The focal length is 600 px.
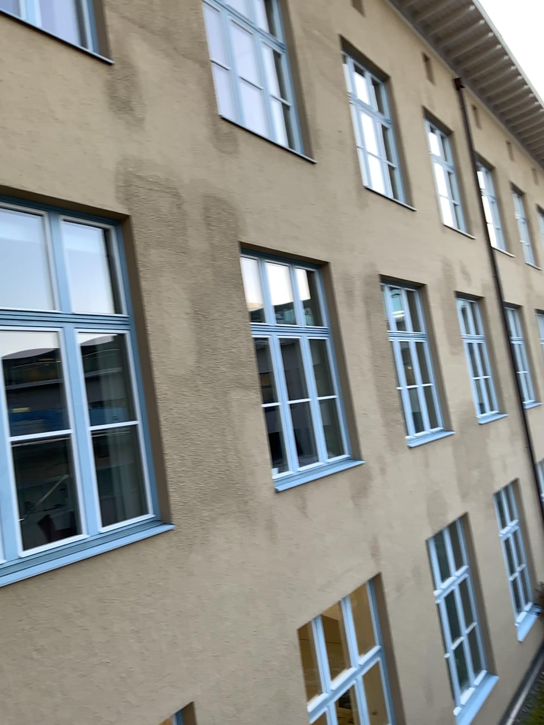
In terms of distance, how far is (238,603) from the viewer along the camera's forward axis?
4.96 metres

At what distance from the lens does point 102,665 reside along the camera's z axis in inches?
154

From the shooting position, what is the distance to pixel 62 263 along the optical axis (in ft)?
14.4

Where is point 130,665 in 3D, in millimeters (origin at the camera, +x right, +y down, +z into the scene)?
(-953, 2112, 4094)

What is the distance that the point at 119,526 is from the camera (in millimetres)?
4379

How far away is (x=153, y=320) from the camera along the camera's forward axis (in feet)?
16.0

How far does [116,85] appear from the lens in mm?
4875

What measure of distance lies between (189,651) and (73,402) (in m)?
2.06

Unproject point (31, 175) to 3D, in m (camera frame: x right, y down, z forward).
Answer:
(-1.65, -1.23, 4.14)

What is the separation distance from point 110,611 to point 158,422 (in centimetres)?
141

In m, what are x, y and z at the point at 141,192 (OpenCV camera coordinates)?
(-1.05, -1.32, 4.91)

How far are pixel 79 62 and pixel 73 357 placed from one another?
2.30 meters

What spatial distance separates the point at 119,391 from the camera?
4.72 meters

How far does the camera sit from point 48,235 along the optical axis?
14.2 feet

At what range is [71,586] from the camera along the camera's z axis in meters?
3.86
